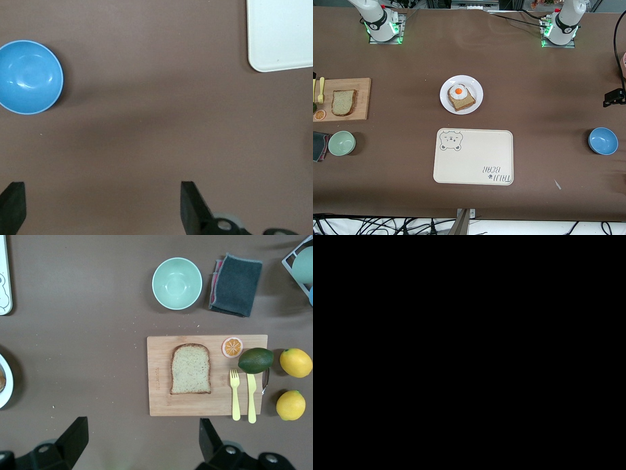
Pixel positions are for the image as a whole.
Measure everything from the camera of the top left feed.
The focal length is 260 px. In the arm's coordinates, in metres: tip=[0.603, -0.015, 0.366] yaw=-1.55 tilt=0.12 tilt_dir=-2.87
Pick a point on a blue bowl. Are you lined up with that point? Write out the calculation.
Blue bowl: pixel (25, 77)
Where the gripper would land: (109, 81)
Error right in the image ≈ -0.164 m
Error up in the image ≈ 0.015 m
Image right, in the arm's axes = (cos(yaw), sin(yaw)) = (cos(-1.55), sin(-1.55)) = (0.021, -1.000)
Image up, in the arm's axes = (-sin(yaw), cos(yaw)) = (1.000, 0.021)
Move = error right * image right + error up * image up = -0.164 * (0.021, -1.000) + 0.015 * (1.000, 0.021) = (0.012, 0.164) m
Goal = tip + move = (0.603, -0.015) + (0.012, 0.164) = (0.615, 0.149) m
Distance to move = sqrt(0.012^2 + 0.164^2) = 0.164 m
Lined up (within 0.02 m)? 0.164 >= 0.02, so no
